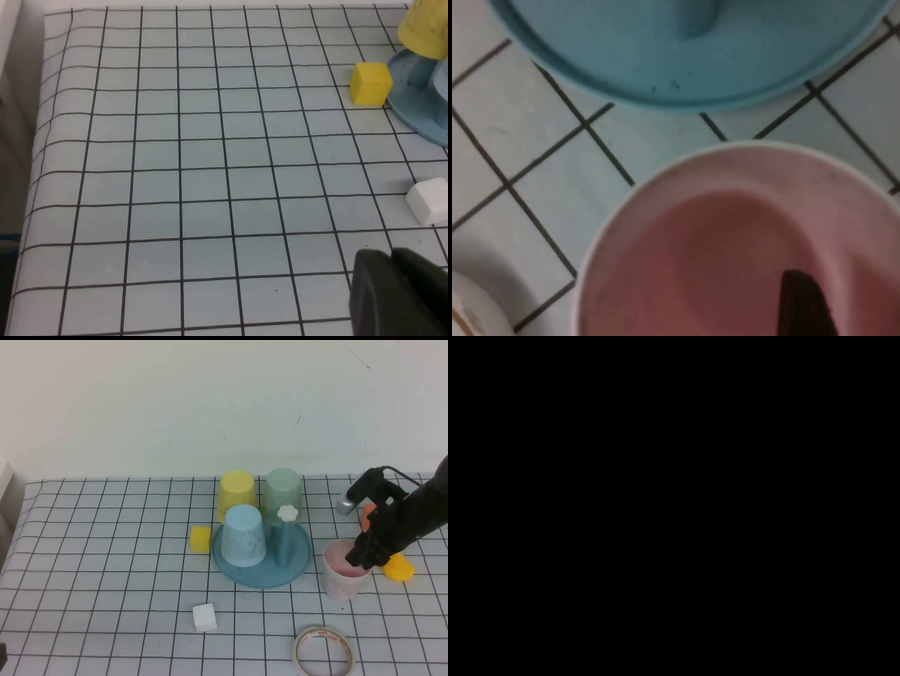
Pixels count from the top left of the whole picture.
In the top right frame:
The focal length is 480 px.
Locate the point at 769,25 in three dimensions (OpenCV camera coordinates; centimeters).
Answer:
(4.1, -6.3, 21.2)

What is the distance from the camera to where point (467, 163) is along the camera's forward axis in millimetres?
228

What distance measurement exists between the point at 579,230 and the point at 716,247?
0.213 feet

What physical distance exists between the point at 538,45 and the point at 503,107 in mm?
34

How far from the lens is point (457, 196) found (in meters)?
0.228

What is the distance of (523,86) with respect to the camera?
0.748 ft

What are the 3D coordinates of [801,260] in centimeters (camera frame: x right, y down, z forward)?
(5.2, 3.8, 19.8)

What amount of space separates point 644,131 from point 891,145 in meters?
0.109

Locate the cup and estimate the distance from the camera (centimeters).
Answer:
(749, 254), 20.3 centimeters

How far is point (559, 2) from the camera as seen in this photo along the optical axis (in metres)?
0.223

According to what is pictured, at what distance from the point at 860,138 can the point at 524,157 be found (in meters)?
0.153

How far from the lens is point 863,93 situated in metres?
0.212

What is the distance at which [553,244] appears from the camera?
0.222 metres

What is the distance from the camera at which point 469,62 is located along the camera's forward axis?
23.2 centimetres

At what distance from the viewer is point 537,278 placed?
22.2 centimetres
